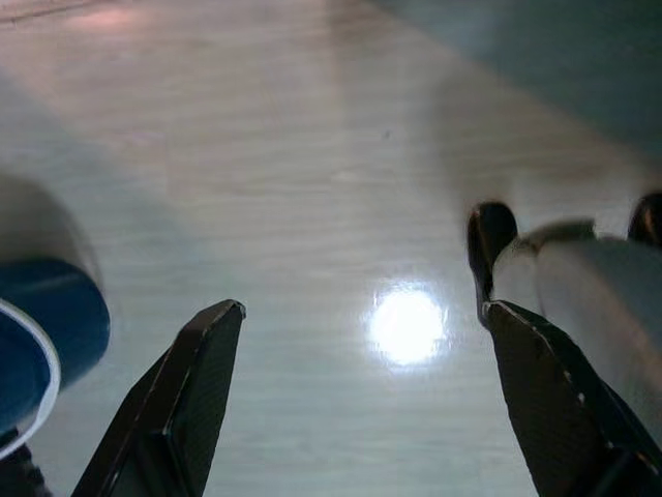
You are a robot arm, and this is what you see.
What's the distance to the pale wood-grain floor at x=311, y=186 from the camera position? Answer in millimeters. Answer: 630 mm
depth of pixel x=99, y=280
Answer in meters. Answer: 0.732 m
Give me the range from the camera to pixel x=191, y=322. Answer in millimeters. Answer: 91 mm
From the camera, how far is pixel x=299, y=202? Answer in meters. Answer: 0.637 m
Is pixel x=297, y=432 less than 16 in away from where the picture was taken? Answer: no
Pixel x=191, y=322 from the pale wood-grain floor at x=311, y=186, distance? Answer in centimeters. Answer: 54.9 cm
